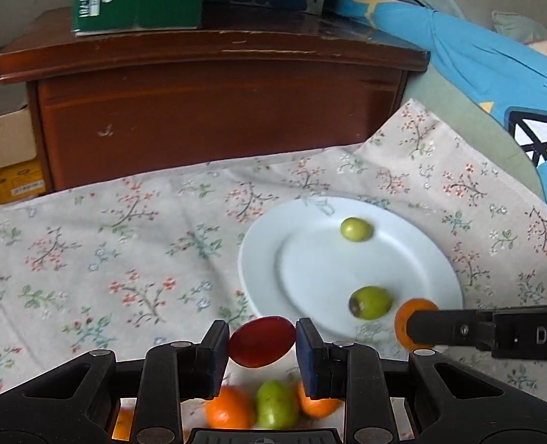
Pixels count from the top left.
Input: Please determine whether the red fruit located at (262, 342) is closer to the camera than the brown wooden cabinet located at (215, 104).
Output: Yes.
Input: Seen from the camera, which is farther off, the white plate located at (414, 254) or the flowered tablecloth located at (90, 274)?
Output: white plate
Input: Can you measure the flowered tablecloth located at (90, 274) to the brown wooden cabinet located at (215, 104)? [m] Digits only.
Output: 0.206
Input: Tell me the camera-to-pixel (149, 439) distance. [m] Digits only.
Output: 0.057
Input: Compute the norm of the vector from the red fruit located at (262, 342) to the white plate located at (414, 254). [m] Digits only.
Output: 0.251
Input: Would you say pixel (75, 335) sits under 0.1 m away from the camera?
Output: No.
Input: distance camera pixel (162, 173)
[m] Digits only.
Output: 0.384
